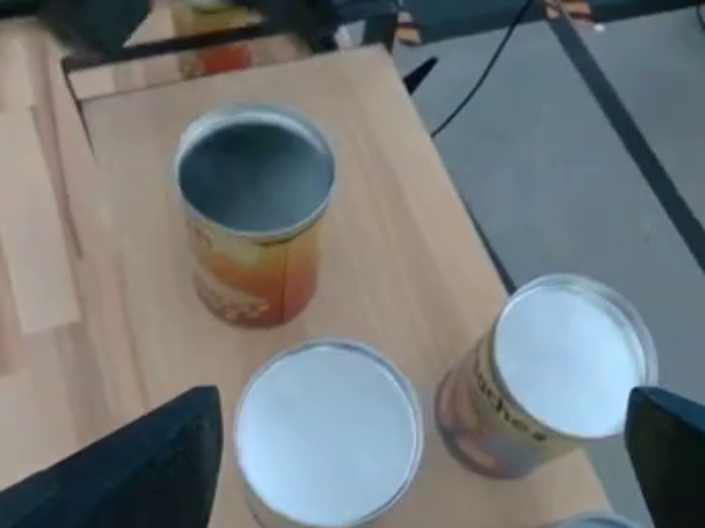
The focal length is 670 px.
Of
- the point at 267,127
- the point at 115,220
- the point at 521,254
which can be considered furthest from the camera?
the point at 521,254

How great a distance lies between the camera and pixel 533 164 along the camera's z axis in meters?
1.66

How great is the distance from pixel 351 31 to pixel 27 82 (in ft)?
1.01

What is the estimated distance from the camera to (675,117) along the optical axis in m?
1.80

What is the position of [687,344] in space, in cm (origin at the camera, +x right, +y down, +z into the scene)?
(76.0, 18.4, 147.7)

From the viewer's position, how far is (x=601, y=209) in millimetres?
1624

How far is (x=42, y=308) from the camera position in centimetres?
49.7

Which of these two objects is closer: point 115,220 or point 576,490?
point 576,490

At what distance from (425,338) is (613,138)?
1564 millimetres

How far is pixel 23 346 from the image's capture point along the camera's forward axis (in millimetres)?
482

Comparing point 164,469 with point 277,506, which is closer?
point 164,469

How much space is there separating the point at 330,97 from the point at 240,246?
0.19 metres

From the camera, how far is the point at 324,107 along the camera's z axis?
427 millimetres

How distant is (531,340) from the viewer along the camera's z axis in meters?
0.26

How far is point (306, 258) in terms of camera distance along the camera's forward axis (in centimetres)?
30.4

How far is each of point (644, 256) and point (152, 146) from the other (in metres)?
1.44

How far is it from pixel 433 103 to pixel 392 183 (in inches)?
53.90

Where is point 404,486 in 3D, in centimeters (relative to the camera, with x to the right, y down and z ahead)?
(1.9, 7.9, 23.1)

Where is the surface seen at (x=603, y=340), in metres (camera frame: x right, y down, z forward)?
(0.104, 0.032, 0.271)

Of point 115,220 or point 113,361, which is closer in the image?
point 115,220

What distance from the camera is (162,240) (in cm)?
36.8

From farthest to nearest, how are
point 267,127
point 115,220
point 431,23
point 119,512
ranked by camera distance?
point 431,23, point 115,220, point 267,127, point 119,512

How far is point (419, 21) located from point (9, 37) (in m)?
1.39
